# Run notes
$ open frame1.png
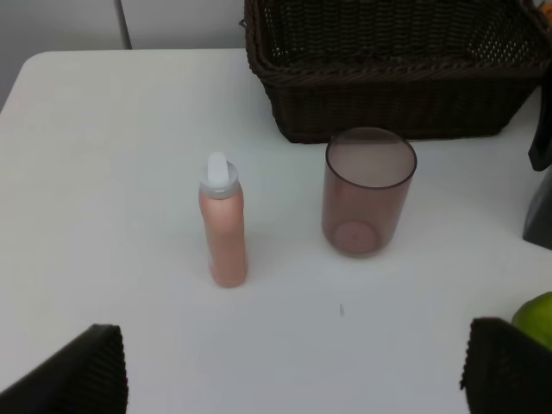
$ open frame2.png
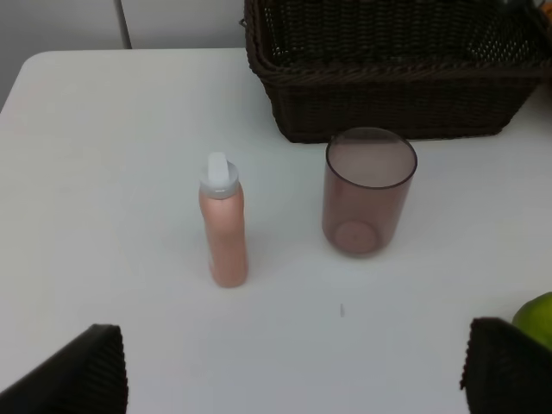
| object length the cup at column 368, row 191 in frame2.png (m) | 0.109 |
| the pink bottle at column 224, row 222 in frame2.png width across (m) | 0.029 |
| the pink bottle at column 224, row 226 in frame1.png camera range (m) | 0.382 |
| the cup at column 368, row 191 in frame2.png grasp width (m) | 0.065 |
